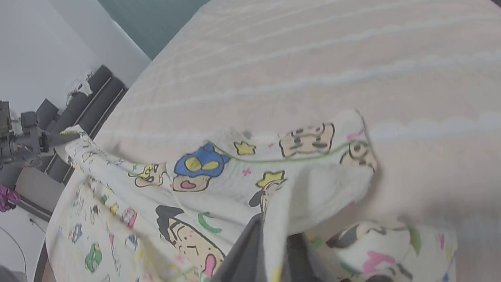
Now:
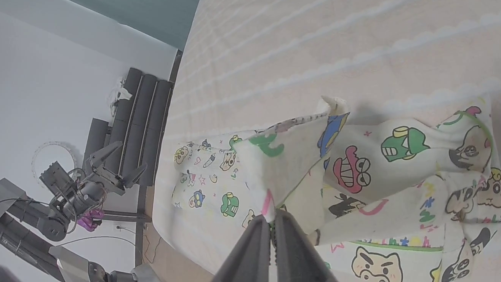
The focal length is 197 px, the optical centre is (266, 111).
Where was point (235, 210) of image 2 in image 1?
[95, 266]
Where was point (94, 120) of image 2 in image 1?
[45, 101]
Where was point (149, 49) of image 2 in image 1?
[128, 55]
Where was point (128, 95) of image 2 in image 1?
[88, 91]
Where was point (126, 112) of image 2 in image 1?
[79, 107]
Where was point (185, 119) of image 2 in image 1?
[108, 139]
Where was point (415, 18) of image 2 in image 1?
[383, 100]
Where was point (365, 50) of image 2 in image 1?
[302, 127]
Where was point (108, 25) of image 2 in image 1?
[100, 15]
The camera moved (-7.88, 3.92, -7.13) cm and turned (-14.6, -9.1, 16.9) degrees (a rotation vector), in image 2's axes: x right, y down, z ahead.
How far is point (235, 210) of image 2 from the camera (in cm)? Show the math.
Same point in image 1: (95, 266)
Lens distortion: too large to triangulate
Estimated depth ~ 32.2 cm
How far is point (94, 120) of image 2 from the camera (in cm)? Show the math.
Same point in image 1: (45, 101)
Lens distortion: too large to triangulate
Estimated depth ~ 155.3 cm
